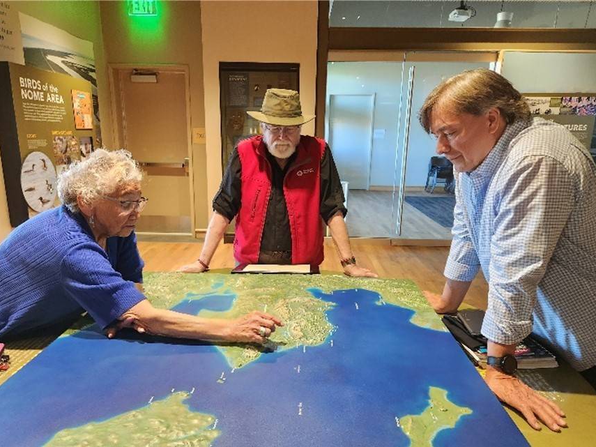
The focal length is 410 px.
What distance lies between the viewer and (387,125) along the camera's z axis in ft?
22.5

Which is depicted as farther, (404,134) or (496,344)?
(404,134)

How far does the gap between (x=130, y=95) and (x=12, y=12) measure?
195 cm

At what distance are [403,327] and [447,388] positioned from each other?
303 millimetres

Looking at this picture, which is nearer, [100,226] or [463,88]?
[463,88]

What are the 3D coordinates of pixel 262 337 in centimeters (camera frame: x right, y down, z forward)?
(-10, 33, 119)

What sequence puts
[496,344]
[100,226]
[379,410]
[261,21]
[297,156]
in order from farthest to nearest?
[261,21] → [297,156] → [100,226] → [496,344] → [379,410]

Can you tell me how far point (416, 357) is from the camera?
1121 millimetres

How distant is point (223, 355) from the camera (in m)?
1.12

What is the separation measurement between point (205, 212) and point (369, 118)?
3233 millimetres

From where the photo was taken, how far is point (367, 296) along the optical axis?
4.96 feet

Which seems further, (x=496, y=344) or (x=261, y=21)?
(x=261, y=21)

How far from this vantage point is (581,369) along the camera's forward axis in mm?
1167

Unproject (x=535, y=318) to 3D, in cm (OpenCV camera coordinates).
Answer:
(70, 28, 123)

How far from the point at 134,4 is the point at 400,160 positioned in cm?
372

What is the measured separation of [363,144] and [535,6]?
9.79 ft

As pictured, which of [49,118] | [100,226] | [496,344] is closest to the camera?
[496,344]

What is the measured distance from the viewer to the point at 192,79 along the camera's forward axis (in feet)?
16.1

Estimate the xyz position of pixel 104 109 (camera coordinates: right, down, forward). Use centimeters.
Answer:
(-231, -137, 486)

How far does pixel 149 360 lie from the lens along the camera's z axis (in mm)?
1089

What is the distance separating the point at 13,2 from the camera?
10.3 feet

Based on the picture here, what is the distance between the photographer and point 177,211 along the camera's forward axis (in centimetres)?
540

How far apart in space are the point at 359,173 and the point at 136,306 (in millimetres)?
6290
